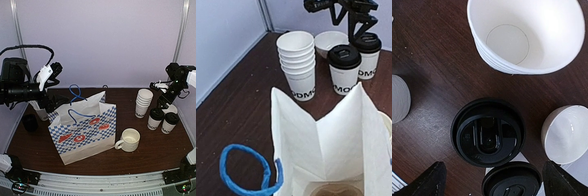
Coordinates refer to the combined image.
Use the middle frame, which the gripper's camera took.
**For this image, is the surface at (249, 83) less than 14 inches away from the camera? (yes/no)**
No.

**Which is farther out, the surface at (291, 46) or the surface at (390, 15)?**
The surface at (390, 15).

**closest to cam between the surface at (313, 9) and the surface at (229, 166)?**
The surface at (313, 9).

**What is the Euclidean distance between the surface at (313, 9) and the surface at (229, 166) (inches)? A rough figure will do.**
16 inches.

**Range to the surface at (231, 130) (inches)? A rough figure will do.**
24 inches.

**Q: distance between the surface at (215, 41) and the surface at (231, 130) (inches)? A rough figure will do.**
13 inches.

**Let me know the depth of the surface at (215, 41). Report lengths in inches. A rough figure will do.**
29 inches.

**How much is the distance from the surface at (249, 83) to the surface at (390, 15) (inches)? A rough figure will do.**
21 inches.

